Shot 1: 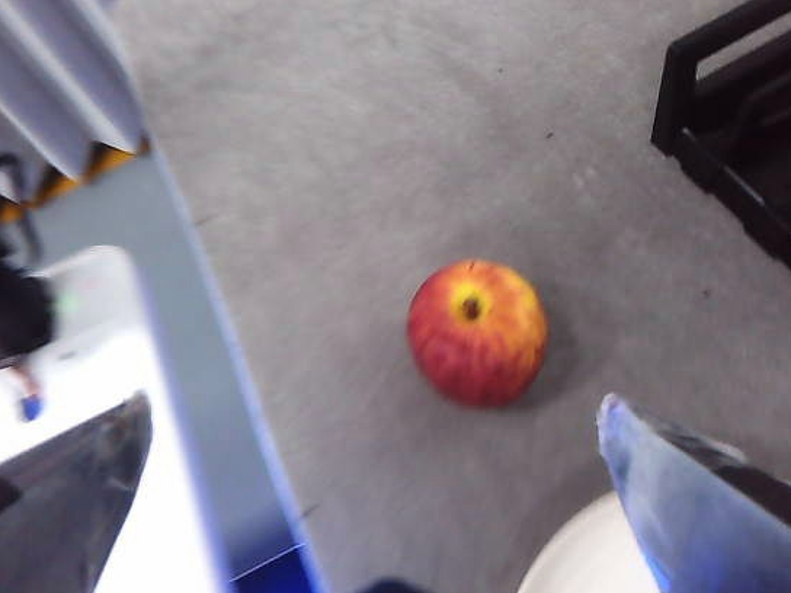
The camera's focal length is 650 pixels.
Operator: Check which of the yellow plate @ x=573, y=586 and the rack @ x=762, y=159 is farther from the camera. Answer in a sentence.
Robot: The rack is farther.
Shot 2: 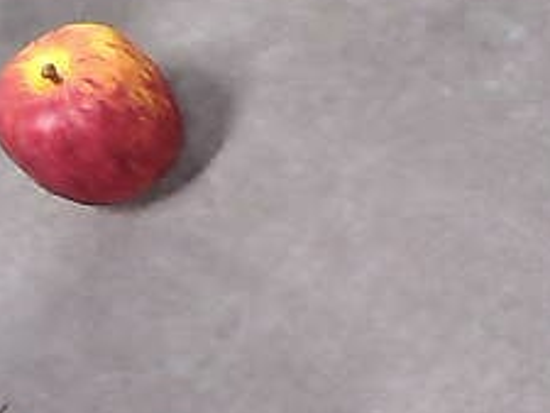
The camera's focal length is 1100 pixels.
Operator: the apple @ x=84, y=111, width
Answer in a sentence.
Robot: I'd put it at 77mm.
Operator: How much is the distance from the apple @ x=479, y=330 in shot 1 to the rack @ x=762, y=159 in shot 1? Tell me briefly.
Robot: Roughly 206mm in a straight line.
